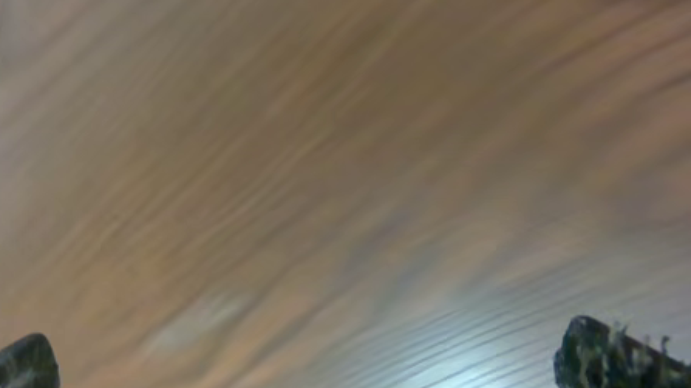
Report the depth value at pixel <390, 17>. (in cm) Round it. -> 21 cm
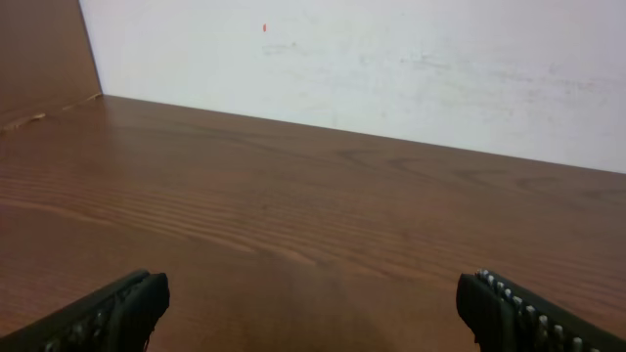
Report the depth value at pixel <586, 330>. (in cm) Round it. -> 6 cm
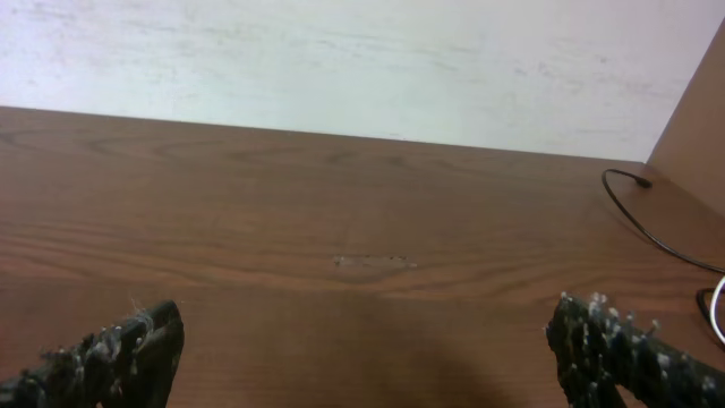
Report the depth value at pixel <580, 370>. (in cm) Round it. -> 8 cm
